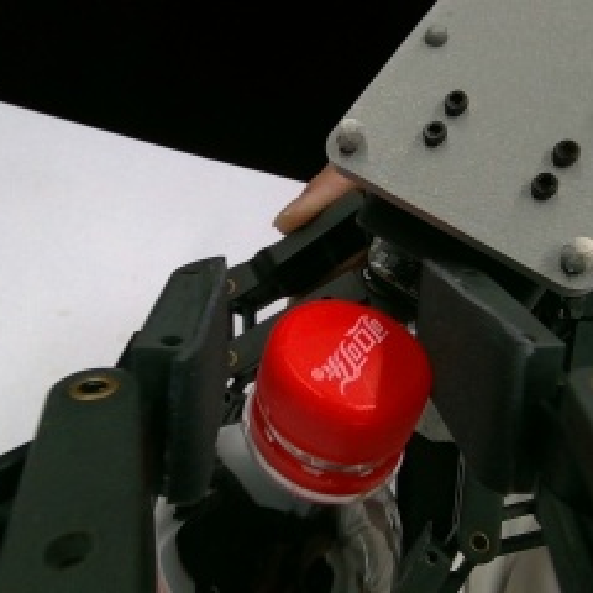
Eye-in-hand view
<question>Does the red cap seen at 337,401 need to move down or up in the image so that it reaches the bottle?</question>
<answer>down</answer>
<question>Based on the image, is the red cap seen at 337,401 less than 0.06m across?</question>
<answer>Yes</answer>
